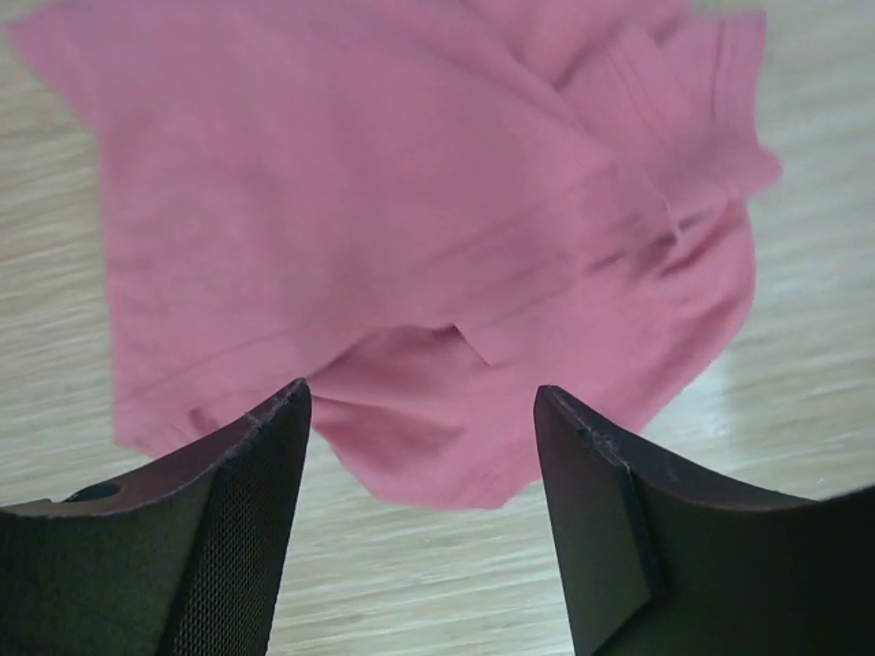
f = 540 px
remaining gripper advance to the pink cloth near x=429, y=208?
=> I'd say 9.8 cm.
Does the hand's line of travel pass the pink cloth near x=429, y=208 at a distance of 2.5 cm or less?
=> Yes.
